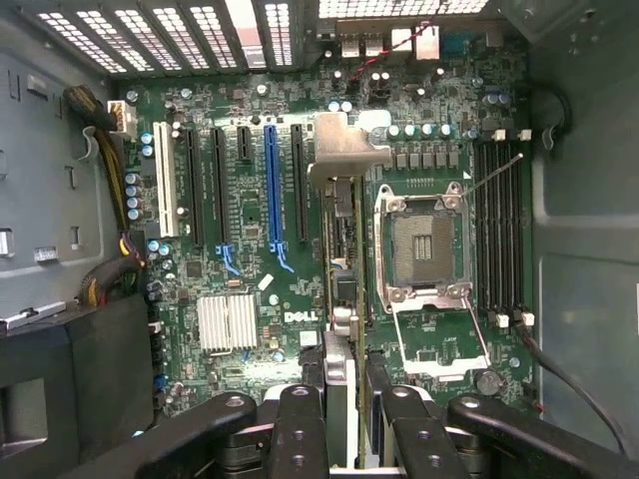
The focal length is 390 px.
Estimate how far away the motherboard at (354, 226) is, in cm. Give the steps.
True span ≈ 30.6 cm
Edge pixels: (145, 233), (529, 221)
Span in the image = √((529 - 145)² + (233 - 221)²) = 384 px
Depth = focal length · true span / span in the image = 390 · 30.6 / 384 = 31.1 cm
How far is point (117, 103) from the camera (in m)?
0.28
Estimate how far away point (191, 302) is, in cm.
31.1
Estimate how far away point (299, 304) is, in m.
0.31
